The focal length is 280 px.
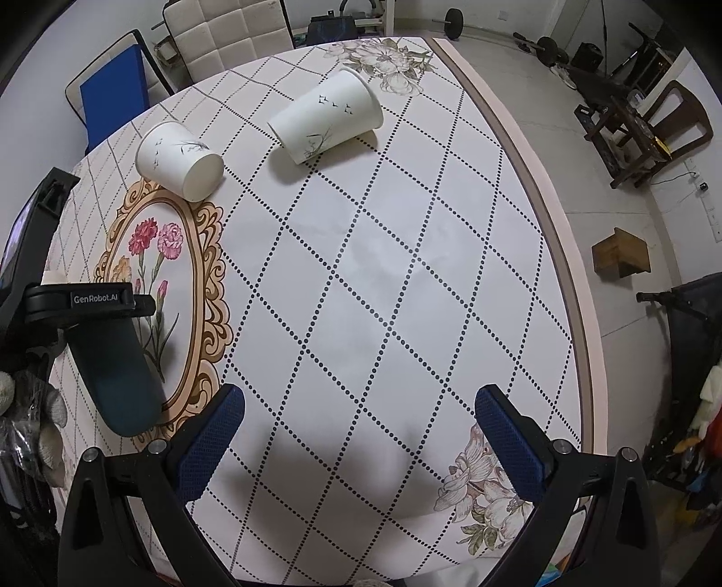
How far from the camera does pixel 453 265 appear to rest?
0.726 feet

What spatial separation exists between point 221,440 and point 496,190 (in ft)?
0.940

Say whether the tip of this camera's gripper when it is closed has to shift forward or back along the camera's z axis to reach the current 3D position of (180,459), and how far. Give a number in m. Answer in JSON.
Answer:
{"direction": "back", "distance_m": 0.070}

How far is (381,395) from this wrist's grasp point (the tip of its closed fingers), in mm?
86

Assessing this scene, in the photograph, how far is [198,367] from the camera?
0.214 m

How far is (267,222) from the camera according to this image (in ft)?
0.763

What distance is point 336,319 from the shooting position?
0.713 ft

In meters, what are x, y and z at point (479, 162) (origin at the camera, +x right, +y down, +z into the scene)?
(0.122, -0.146, 0.237)

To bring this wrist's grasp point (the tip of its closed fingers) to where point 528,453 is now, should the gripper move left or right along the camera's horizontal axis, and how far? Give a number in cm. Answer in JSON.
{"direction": "right", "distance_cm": 5.0}

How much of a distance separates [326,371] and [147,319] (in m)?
0.193

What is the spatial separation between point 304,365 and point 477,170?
9.60 inches

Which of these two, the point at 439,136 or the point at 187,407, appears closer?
the point at 187,407

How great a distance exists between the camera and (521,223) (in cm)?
22.6

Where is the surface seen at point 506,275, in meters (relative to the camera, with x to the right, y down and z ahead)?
(0.129, -0.027, 0.218)

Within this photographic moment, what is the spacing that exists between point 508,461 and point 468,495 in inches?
6.45

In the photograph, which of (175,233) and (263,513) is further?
(175,233)

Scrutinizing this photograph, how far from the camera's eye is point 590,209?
1004 mm

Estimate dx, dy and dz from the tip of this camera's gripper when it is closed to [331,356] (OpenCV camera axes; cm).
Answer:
(-2.2, 0.2, 8.4)

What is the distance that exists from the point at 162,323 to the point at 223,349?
3.06 inches

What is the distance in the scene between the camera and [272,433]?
20.4 centimetres

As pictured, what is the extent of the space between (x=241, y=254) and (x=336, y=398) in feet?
0.483

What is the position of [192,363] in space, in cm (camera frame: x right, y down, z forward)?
(-15.0, 5.1, 21.5)

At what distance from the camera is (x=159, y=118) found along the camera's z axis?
272 millimetres

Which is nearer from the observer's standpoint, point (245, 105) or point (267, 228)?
point (267, 228)

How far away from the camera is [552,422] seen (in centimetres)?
19.5
